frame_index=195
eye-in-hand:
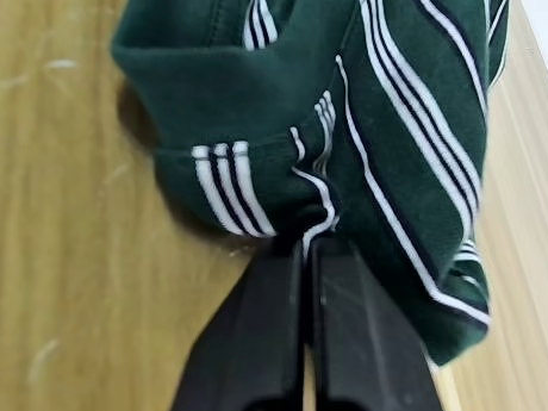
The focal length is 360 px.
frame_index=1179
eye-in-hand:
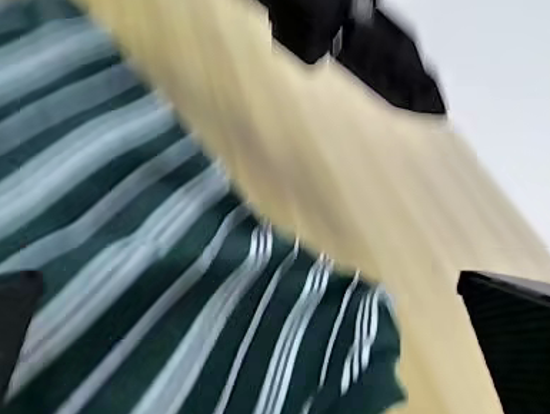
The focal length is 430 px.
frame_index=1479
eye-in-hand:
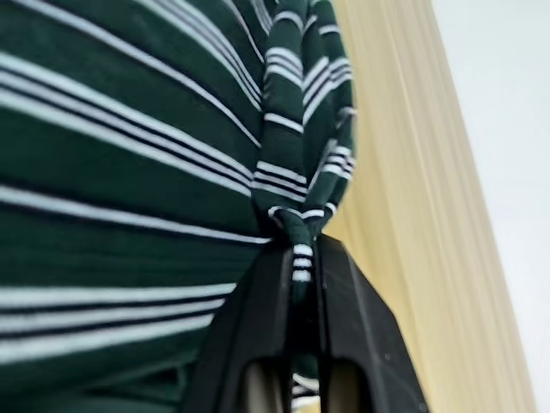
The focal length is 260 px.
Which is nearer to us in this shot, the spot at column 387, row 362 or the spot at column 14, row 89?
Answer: The spot at column 387, row 362
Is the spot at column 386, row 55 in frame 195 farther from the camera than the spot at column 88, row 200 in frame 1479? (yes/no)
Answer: Yes
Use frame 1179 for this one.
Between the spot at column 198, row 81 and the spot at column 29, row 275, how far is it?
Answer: About 31.4 cm
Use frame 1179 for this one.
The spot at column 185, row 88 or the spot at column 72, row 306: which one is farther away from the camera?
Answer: The spot at column 185, row 88
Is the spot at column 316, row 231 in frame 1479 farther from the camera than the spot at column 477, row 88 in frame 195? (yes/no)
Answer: No
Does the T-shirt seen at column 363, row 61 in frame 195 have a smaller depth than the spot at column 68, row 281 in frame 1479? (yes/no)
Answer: No
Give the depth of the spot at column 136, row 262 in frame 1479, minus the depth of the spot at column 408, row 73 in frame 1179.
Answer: -18.3 cm
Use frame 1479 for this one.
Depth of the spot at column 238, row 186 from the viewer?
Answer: About 10.3 cm
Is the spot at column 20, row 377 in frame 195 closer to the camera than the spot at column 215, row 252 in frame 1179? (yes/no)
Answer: Yes
